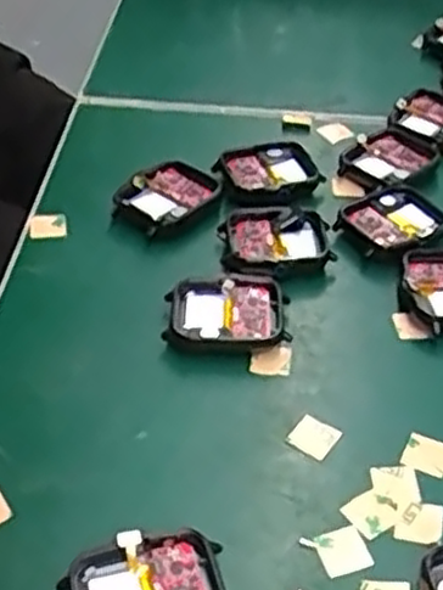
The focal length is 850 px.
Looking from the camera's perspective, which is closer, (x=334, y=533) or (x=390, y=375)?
(x=334, y=533)

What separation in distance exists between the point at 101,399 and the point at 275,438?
2.61 inches

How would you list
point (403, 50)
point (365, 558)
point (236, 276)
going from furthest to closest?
point (403, 50) > point (236, 276) > point (365, 558)

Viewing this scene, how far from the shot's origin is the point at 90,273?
0.37 metres

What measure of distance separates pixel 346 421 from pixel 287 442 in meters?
0.02

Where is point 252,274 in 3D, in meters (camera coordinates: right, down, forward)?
(0.013, -0.008, 0.353)

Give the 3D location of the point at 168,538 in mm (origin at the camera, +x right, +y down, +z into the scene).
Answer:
(-16, 74, 256)

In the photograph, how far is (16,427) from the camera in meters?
0.30

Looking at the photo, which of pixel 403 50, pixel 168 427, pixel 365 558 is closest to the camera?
pixel 365 558

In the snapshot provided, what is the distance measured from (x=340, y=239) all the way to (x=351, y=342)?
64mm

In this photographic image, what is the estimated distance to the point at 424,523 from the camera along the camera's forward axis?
0.27m

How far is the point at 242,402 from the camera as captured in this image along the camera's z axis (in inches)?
12.33

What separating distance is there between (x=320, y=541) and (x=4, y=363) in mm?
138

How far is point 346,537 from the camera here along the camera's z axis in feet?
0.88

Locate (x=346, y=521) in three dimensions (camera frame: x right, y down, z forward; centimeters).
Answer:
(4.1, 7.4, 27.3)

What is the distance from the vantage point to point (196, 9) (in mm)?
578

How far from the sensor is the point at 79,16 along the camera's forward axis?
84.3 cm

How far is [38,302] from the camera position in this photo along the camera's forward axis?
35.4 cm

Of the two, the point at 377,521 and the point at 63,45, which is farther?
the point at 63,45

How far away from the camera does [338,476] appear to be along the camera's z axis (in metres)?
0.29

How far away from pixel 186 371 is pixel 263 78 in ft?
0.88

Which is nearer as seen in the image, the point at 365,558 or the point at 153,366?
the point at 365,558

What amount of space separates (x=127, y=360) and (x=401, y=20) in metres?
0.34
